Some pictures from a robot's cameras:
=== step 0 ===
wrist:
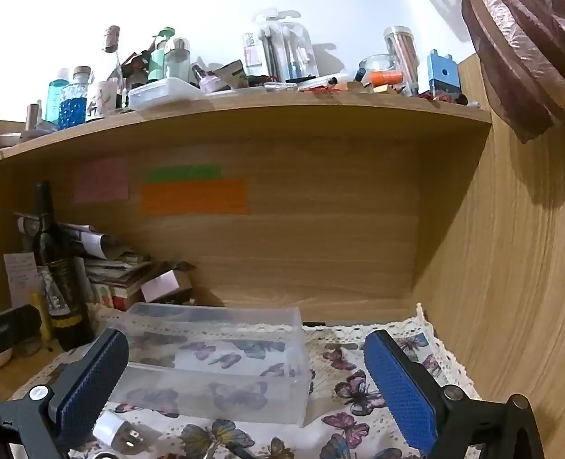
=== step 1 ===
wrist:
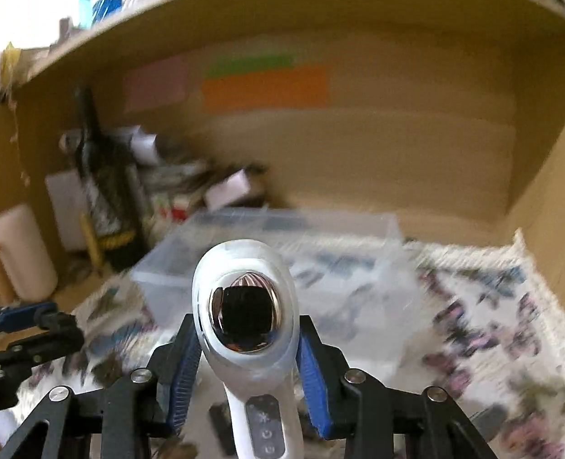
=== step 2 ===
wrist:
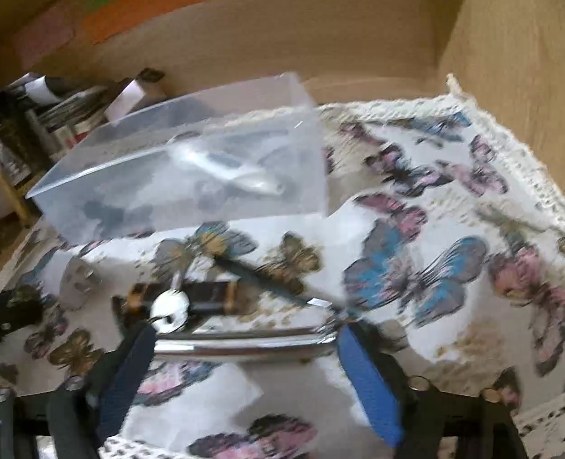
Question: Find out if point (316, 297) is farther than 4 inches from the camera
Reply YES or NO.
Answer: YES

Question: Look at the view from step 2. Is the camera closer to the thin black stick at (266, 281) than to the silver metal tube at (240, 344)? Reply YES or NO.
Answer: NO

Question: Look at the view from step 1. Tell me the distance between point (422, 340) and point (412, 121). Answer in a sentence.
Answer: They're about 11.9 inches apart.

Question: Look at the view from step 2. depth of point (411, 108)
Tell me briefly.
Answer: 12.7 inches.

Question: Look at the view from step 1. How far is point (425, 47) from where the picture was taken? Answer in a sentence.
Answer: It's 12.1 inches away.

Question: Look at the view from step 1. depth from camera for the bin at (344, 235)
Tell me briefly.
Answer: Maybe 15.4 inches.

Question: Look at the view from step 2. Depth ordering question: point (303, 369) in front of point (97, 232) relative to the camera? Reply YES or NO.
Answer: YES

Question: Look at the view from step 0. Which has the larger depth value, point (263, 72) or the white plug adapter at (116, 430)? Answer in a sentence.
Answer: Point (263, 72), it's more distant.

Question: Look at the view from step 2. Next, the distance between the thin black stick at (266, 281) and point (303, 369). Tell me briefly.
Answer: Roughly 2.3 inches in a straight line.

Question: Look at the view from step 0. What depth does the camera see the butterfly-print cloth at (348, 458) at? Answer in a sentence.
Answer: The camera is 8.0 inches from the butterfly-print cloth at (348, 458).

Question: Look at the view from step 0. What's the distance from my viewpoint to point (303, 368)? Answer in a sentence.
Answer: I'd say 10.3 inches.

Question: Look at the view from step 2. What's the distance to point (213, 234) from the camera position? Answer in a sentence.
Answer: Its depth is about 8.0 inches.

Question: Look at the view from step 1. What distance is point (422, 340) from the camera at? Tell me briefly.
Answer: Around 9.3 inches.

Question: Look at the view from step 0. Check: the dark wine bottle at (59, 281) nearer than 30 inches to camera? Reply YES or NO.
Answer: YES

